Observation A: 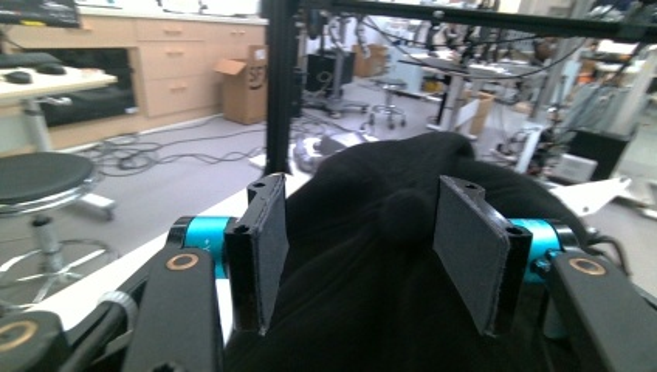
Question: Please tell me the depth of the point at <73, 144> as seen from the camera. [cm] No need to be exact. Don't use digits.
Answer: Two hundred twenty-three centimetres.

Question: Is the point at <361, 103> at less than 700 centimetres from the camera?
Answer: Yes.

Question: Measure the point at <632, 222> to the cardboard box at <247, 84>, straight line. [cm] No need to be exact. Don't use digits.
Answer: Three hundred one centimetres.

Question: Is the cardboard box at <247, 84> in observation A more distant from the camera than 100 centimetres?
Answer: Yes.

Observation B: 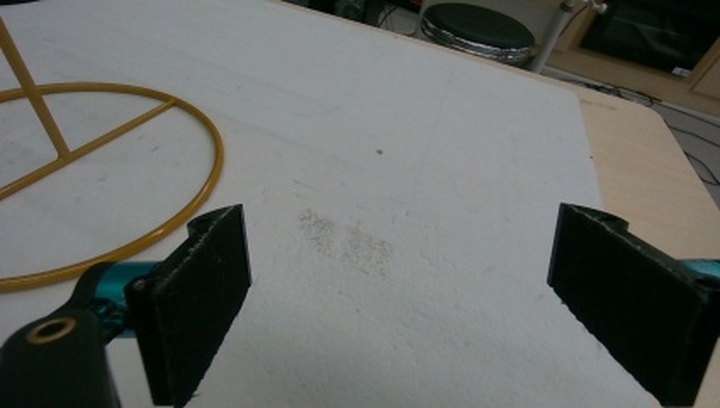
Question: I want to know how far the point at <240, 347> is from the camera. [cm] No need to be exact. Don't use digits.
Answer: Fifteen centimetres.

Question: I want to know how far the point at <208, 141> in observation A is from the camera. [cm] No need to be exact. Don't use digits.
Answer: Two hundred fifty-six centimetres.

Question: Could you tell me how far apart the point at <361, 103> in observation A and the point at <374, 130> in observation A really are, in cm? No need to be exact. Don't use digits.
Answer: Seventy-one centimetres.

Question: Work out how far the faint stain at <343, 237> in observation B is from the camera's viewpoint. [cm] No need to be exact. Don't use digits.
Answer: Nineteen centimetres.

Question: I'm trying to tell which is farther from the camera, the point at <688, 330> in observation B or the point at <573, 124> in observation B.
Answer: The point at <573, 124> in observation B.

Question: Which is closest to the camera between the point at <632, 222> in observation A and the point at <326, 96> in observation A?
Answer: The point at <632, 222> in observation A.

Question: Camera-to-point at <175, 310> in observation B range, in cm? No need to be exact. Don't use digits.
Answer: Six centimetres.

